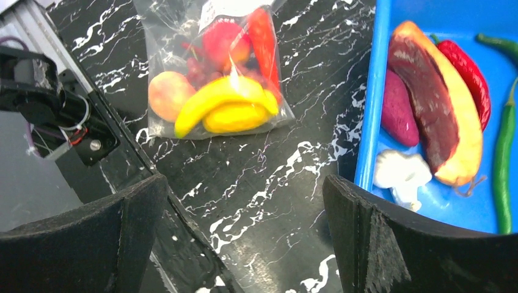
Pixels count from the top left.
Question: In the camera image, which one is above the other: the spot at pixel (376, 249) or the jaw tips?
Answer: the jaw tips

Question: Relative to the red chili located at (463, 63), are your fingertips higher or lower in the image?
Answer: lower

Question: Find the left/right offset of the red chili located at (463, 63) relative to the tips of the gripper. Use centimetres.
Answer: right by 30.8 centimetres

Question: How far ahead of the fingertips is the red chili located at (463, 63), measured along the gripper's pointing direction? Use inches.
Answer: approx. 9.9 inches

